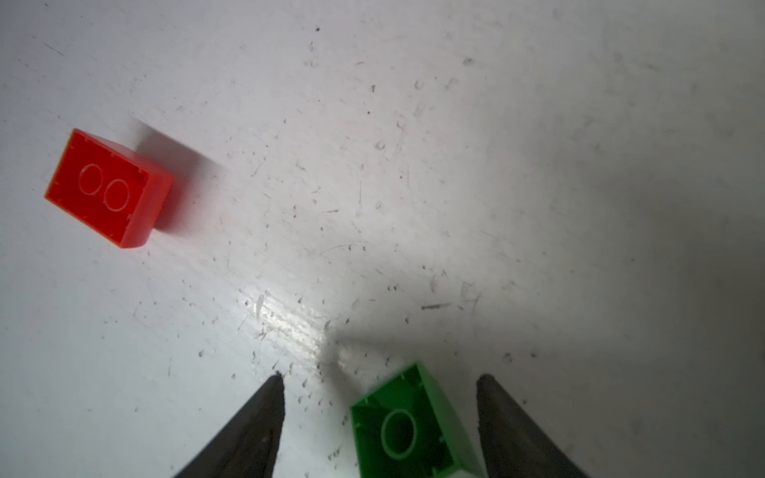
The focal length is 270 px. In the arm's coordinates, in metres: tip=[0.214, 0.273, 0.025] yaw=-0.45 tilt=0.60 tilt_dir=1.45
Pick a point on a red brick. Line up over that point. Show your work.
Red brick: at (108, 188)
Where the gripper would land: (386, 371)
Error right in the picture: about -0.114 m
Error up in the picture: about 0.070 m
Picture right, in the arm's axes = (cos(yaw), sin(yaw)) = (cos(-0.45), sin(-0.45)) = (0.900, -0.435)
Picture up, in the arm's axes = (-sin(yaw), cos(yaw)) = (0.435, 0.900)
Move = error right * picture right + error up * picture up = -0.114 * (0.900, -0.435) + 0.070 * (0.435, 0.900) = (-0.072, 0.113) m
Goal = tip + move = (0.214, 0.273) + (-0.072, 0.113) = (0.142, 0.386) m
Length of the move = sqrt((-0.072)^2 + 0.113^2) = 0.134 m
Lined up to begin with (within 0.02 m)? 0.134 >= 0.02, so no
